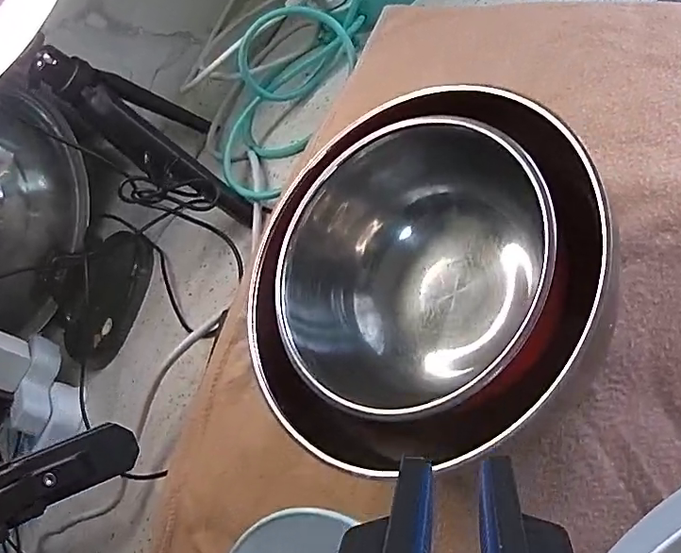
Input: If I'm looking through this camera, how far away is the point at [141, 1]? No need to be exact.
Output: 0.47 m
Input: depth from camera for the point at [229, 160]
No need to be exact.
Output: 0.49 m
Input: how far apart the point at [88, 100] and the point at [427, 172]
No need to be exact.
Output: 0.29 m
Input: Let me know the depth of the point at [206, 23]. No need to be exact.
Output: 0.53 m
